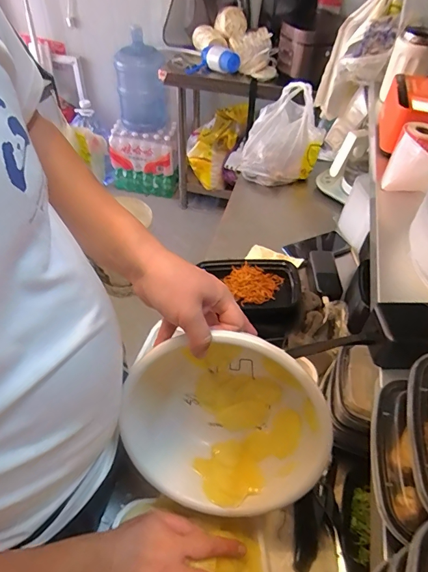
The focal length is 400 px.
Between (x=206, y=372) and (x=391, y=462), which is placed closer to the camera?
(x=391, y=462)

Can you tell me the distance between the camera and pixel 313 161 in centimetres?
123.3

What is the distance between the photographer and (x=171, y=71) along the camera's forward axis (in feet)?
6.810

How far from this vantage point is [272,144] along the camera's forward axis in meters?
1.229

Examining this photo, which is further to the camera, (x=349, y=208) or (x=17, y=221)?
(x=349, y=208)

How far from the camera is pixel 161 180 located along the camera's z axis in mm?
2632

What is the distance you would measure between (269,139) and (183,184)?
134.0cm

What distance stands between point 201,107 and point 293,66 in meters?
0.757

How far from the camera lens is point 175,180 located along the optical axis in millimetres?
2608

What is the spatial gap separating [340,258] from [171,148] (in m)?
1.732

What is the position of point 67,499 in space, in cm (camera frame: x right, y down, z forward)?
(-17.6, 25.5, 47.9)

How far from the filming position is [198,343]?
16.40 inches

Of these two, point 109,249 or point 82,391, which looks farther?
point 109,249

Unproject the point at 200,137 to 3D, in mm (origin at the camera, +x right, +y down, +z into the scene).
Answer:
(-81, -900, 2421)

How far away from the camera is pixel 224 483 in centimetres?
54.1

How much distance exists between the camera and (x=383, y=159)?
0.767 metres

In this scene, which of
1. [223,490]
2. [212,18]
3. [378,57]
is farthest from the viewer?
[212,18]

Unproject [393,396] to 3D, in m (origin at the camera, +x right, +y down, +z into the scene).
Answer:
(0.161, 0.099, 0.359)

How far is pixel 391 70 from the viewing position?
0.928 m

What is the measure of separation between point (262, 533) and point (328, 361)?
34.3 cm

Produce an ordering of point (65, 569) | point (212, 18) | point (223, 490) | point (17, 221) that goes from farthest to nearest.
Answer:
point (212, 18) > point (223, 490) > point (65, 569) > point (17, 221)

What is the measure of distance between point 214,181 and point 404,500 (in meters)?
2.265

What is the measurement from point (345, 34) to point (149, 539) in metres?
1.243
